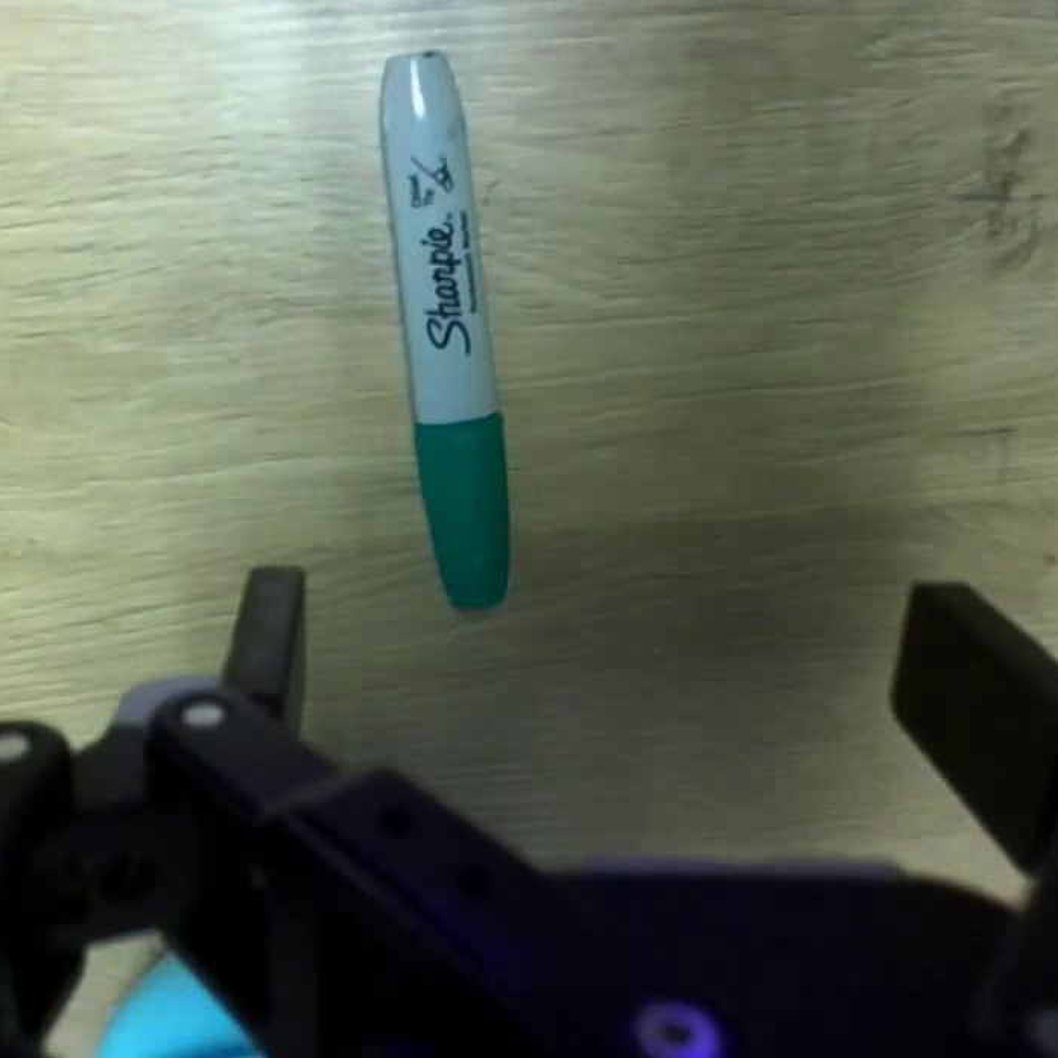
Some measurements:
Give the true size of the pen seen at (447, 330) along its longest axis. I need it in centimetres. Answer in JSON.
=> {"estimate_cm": 14.2}
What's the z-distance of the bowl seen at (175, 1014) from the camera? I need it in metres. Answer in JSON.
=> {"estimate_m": 0.323}
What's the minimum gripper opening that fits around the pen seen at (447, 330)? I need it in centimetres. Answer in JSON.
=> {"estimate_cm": 2.1}
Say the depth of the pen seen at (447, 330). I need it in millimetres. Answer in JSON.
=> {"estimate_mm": 275}
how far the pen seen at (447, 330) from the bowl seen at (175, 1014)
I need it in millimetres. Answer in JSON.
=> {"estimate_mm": 210}
